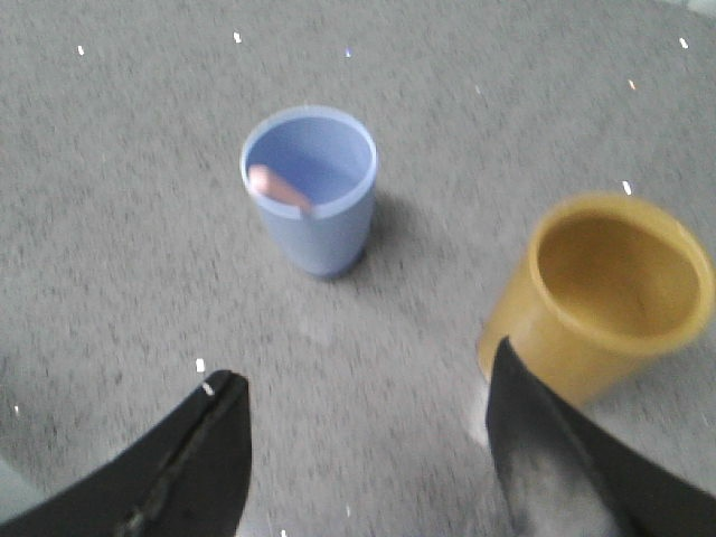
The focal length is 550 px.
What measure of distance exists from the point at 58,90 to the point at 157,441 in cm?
50.6

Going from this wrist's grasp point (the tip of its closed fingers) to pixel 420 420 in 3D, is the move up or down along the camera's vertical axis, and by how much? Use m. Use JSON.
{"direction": "down", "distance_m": 0.072}

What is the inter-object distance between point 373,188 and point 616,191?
8.77 inches

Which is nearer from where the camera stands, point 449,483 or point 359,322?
point 449,483

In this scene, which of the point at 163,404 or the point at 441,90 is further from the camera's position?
the point at 441,90

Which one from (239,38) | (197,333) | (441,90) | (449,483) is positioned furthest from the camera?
(239,38)

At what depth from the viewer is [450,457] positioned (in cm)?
33.6

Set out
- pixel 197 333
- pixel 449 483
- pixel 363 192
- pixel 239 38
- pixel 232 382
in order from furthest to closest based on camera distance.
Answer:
pixel 239 38
pixel 197 333
pixel 449 483
pixel 363 192
pixel 232 382

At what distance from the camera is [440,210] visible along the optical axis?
0.425m

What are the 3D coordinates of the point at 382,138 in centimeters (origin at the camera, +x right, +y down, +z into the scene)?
(2.3, -9.8, 46.2)

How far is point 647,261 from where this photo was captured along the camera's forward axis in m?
0.277

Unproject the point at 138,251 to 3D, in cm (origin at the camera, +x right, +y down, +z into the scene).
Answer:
(-16.1, -0.3, 41.3)

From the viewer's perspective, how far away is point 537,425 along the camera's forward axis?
0.088 m

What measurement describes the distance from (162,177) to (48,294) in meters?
0.122

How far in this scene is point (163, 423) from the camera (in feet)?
0.296

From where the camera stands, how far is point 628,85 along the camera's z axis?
48.6 cm

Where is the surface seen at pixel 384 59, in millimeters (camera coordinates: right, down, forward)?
(27, -180, 509)

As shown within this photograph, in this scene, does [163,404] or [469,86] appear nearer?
[163,404]

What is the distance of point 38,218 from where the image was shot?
429 millimetres

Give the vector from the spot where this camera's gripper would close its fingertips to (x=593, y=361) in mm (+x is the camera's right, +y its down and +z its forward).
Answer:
(103, 15, 130)

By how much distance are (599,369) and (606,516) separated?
0.683 ft

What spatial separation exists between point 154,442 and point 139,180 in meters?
0.398

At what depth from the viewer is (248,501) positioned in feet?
1.070

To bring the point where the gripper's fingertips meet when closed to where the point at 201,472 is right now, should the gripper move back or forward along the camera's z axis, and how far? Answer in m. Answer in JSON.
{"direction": "back", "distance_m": 0.029}

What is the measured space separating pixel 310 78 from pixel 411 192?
15.3 centimetres

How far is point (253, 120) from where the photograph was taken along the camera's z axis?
475mm

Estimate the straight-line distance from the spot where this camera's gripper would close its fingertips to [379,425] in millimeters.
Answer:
242
